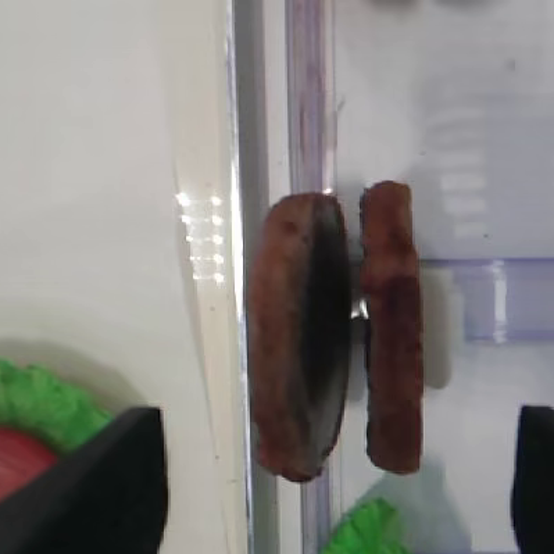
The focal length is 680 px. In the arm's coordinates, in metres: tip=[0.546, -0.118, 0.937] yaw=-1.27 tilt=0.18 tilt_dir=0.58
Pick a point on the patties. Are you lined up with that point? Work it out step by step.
Patties: pixel (308, 335)
Going straight down, the gripper lands at: (353, 313)
Offset right in the picture ≈ -0.012 m
Offset up in the picture ≈ 0.003 m
Picture right, in the arm's axes = (cos(yaw), sin(yaw)) = (cos(-1.27), sin(-1.27)) = (0.296, -0.955)
Picture up, in the arm's axes = (-sin(yaw), cos(yaw)) = (0.955, 0.296)
Move = offset right · picture right + offset up · picture up = -0.012 · (0.296, -0.955) + 0.003 · (0.955, 0.296) = (-0.001, 0.012) m
New position = tip + move = (0.546, -0.118) + (-0.001, 0.012) = (0.545, -0.106) m
Length of the move = √((-0.001)² + 0.012²) = 0.012 m
Lined up (within 0.02 m)? 0.012 < 0.02, so yes
